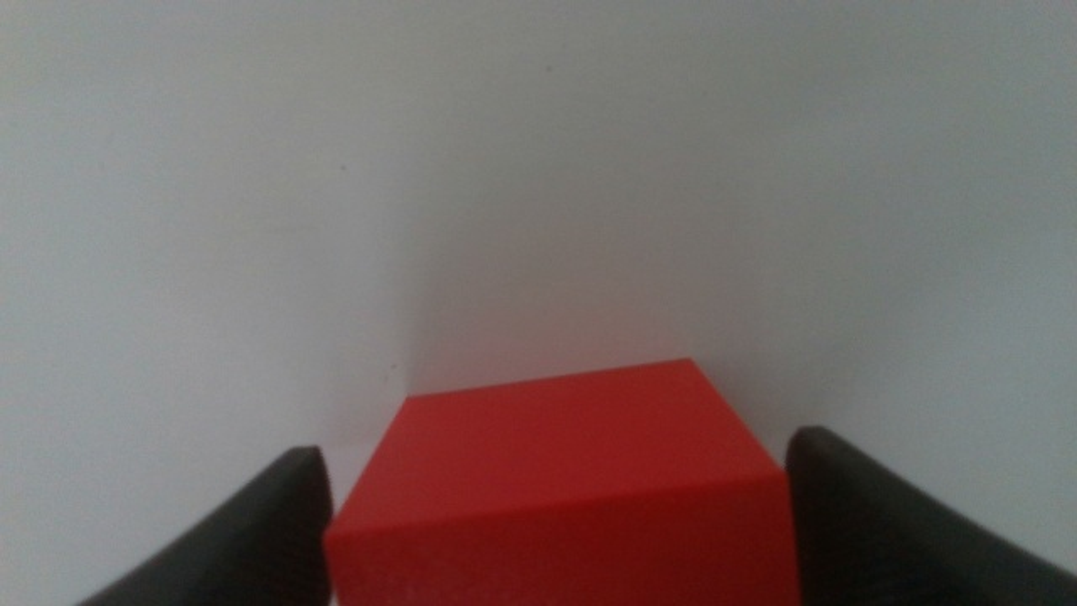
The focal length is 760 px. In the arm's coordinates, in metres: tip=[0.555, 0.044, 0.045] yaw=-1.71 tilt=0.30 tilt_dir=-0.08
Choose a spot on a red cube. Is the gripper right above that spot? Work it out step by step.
Red cube: pixel (581, 489)
Going straight down, the gripper lands at: (571, 490)
Error right in the image: about 0.002 m
Error up in the image: about 0.007 m
Image right, in the arm's axes = (cos(yaw), sin(yaw)) = (cos(-1.71), sin(-1.71)) = (-0.139, -0.990)
Image up, in the arm's axes = (-sin(yaw), cos(yaw)) = (0.990, -0.139)
Move = error right * image right + error up * image up = 0.002 * (-0.139, -0.990) + 0.007 * (0.990, -0.139) = (0.007, -0.003) m
Goal = tip + move = (0.555, 0.044) + (0.007, -0.003) = (0.562, 0.041) m
Length of the move = sqrt(0.007^2 + (-0.003)^2) = 0.008 m
Lined up (within 0.02 m)? 0.008 < 0.02, so yes
